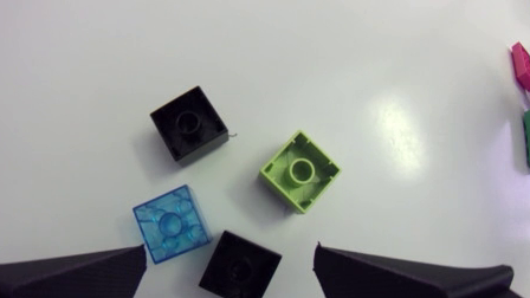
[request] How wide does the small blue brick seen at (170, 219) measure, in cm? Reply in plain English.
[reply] Around 3.1 centimetres, I'd say.
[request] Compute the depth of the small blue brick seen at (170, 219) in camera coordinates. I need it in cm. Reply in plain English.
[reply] About 13.2 centimetres from the camera.
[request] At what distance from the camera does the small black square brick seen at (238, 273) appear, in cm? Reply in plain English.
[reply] Approximately 12.9 centimetres.
